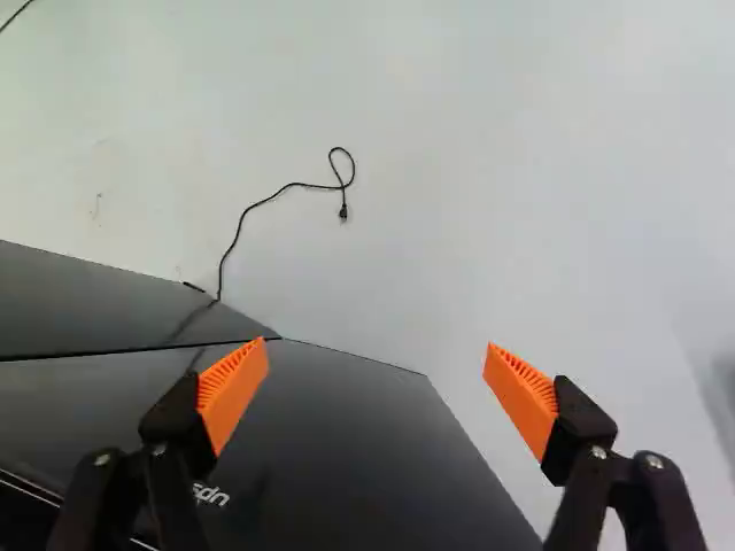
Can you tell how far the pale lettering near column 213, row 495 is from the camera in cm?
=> 14.1 centimeters.
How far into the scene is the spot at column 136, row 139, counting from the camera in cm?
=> 106.7 centimeters.
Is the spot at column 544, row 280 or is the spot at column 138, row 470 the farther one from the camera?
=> The spot at column 544, row 280.
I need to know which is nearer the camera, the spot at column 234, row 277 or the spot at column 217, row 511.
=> The spot at column 217, row 511.
